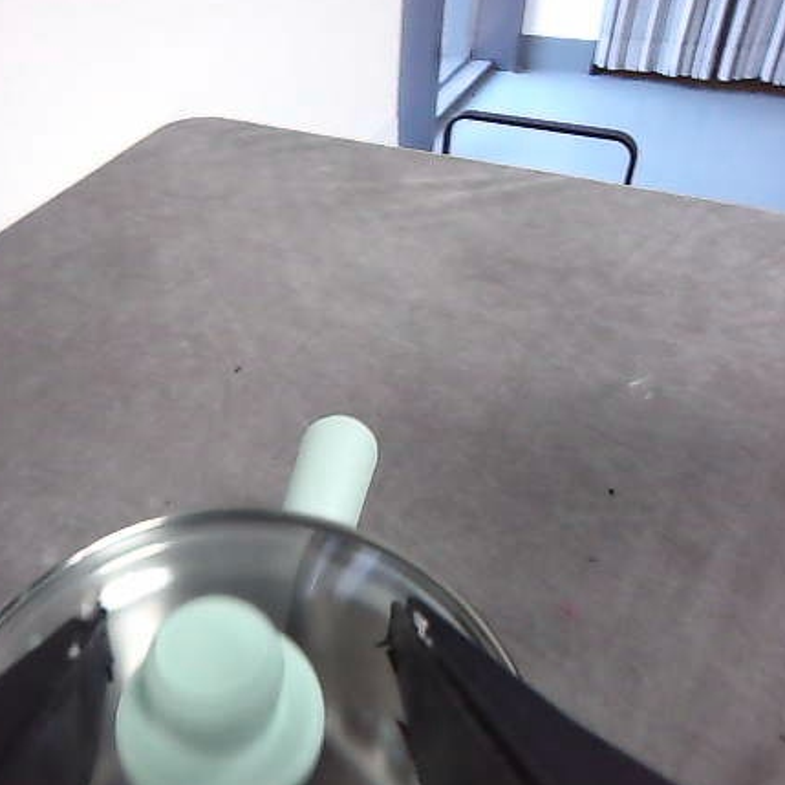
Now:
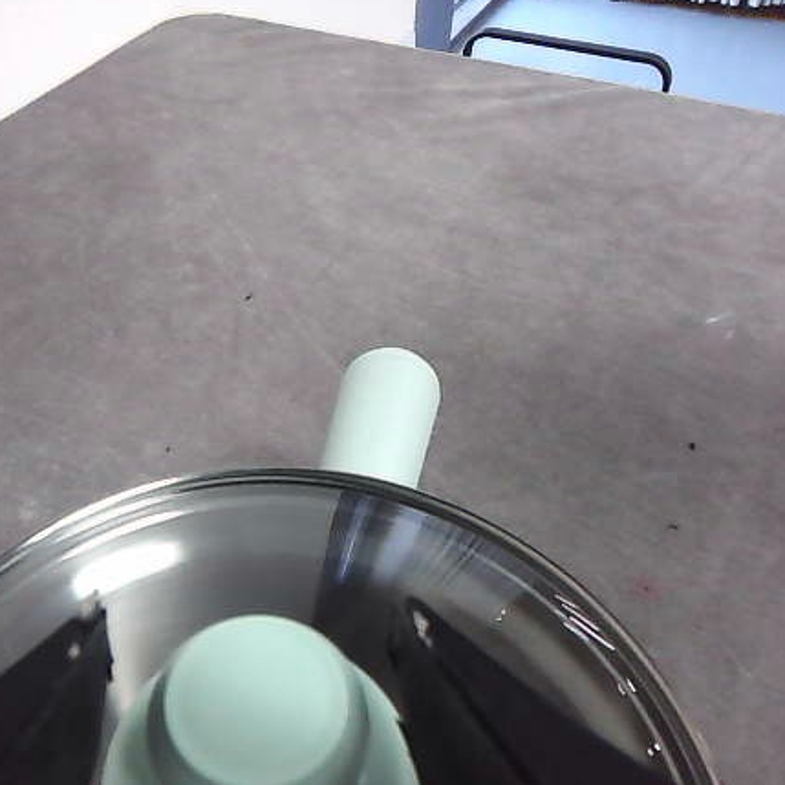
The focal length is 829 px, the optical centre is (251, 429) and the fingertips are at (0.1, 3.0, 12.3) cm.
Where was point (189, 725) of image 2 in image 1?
[173, 663]
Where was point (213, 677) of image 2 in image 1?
[186, 632]
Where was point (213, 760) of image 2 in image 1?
[188, 683]
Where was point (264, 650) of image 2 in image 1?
[221, 618]
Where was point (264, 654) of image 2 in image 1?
[221, 620]
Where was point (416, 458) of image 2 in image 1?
[357, 505]
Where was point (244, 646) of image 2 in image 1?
[207, 613]
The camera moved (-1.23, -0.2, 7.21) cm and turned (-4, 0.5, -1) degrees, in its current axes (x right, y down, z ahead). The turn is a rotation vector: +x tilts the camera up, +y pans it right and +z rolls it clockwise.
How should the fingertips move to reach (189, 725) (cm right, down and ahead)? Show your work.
Same point in image 1: (173, 663)
Lens distortion: small
Corrected for the turn = (173, 663) rotated by (4, -0.5, 1) degrees = (164, 600)
Disparity in y = 600 - 725 = -125 px
Pixels from centre = 600 - 429 = 171 px
Depth = (focal length × move down - pixels from centre × move ahead) / disparity = (829 × (-0.2) - 171 × 7.21) / (-125) = (-165.8 - 1232.91) / (-125) = -1398.71 / (-125) = 11.2 cm
Right of the camera = (x - centre x) × depth / focal length = (189 - 251) × 11.2 / 829 = -0.8 cm
Down from the camera = (y - centre y) × depth / focal length = (725 - 429) × 11.2 / 829 = 4.0 cm
From the fingertips = (right, down, depth) - fingertips = (-0.8, 4.0, 11.2) - (0.1, 3.0, 12.3) = (-0.9, 1.0, -1.1) cm
Would the fingertips close on that exact spot? yes
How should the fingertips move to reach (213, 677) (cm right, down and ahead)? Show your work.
Same point in image 1: (186, 632)
Lens distortion: small
Corrected for the turn = (186, 632) rotated by (4, -0.5, 1) degrees = (177, 571)
Disparity in y = 571 - 677 = -106 px
Pixels from centre = 571 - 429 = 142 px
Depth = (focal length × move down - pixels from centre × move ahead) / disparity = (829 × (-0.2) - 142 × 7.21) / (-106) = (-165.8 - 1023.82) / (-106) = -1189.62 / (-106) = 11.2 cm
Right of the camera = (x - centre x) × depth / focal length = (213 - 251) × 11.2 / 829 = -0.5 cm
Down from the camera = (y - centre y) × depth / focal length = (677 - 429) × 11.2 / 829 = 3.4 cm
From the fingertips = (right, down, depth) - fingertips = (-0.5, 3.4, 11.2) - (0.1, 3.0, 12.3) = (-0.6, 0.4, -1.1) cm
Would the fingertips close on that exact spot? yes
